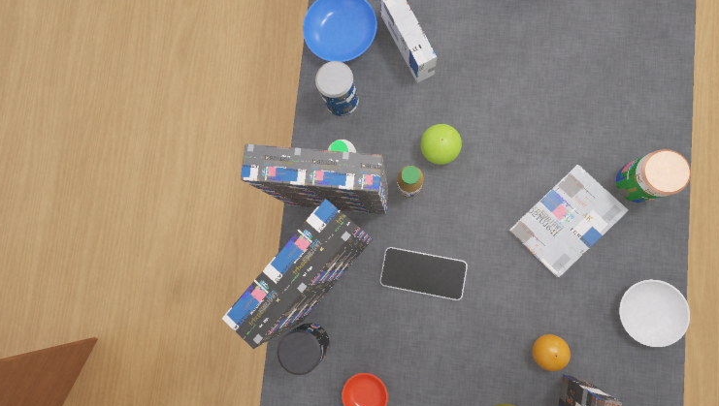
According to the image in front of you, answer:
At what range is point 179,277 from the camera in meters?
1.75

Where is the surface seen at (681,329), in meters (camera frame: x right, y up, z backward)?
(0.544, -0.215, -0.892)

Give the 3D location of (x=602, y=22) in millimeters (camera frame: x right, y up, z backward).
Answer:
(457, 341, -988)

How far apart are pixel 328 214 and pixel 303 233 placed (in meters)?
0.04

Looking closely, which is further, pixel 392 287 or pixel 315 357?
pixel 392 287

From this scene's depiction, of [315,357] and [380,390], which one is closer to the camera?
[315,357]

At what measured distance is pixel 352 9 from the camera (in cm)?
102.2

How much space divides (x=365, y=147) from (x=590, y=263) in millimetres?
459

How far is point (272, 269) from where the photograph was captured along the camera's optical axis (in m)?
0.66

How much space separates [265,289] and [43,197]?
1563mm

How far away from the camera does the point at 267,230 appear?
5.727 feet

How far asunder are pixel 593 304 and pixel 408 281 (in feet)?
1.07

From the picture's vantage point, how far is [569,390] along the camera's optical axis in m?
0.88

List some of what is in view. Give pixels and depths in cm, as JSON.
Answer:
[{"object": "can", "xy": [653, 176], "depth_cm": 84.0}, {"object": "bowl", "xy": [340, 26], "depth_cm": 102.7}]

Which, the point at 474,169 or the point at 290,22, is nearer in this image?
the point at 474,169

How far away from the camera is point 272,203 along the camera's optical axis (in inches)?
69.10

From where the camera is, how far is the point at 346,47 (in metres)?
1.02

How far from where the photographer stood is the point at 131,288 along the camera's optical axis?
1.76 m
